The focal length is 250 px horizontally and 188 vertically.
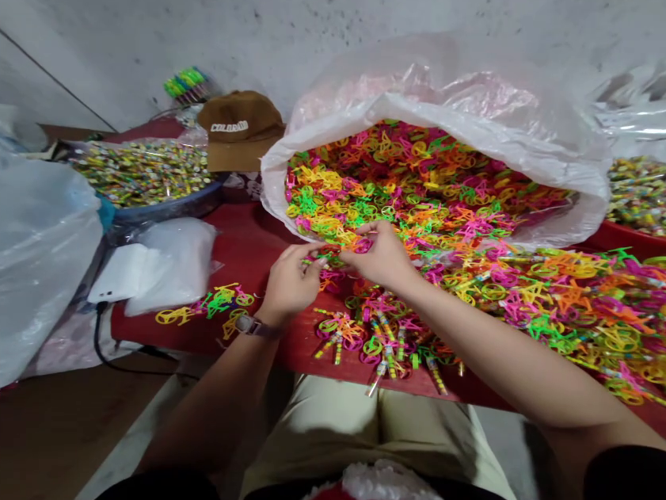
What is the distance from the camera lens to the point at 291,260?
1.068 ft

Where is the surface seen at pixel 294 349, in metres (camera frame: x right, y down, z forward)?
(-0.062, 0.208, 0.382)

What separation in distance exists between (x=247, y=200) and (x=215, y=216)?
0.099 m

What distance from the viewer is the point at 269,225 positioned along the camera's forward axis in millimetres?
623

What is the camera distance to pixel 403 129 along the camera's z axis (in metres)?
0.461

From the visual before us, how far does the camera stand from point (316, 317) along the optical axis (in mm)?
424

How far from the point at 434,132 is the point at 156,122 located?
4.532ft

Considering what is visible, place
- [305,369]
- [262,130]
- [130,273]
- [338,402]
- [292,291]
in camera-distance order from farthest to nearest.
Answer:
[262,130] > [130,273] > [338,402] > [305,369] > [292,291]

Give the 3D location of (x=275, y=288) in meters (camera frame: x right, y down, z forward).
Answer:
(-0.072, 0.065, 0.312)

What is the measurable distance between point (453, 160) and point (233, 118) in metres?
0.444

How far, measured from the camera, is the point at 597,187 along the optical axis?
1.252ft

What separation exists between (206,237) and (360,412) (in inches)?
20.98

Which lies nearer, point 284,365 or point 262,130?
point 284,365

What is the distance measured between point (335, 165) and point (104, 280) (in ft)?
1.750

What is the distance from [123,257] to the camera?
49.1 centimetres

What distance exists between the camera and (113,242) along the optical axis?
0.529 meters

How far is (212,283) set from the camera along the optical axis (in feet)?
1.557

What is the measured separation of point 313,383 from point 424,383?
0.208 m

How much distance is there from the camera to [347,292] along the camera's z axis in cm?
46.1

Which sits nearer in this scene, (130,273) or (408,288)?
(408,288)

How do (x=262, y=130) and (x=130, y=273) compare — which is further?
(x=262, y=130)

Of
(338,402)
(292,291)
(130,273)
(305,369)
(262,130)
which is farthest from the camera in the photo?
(262,130)

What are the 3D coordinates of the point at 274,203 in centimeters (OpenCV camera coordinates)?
(-11.1, -11.4, 48.4)
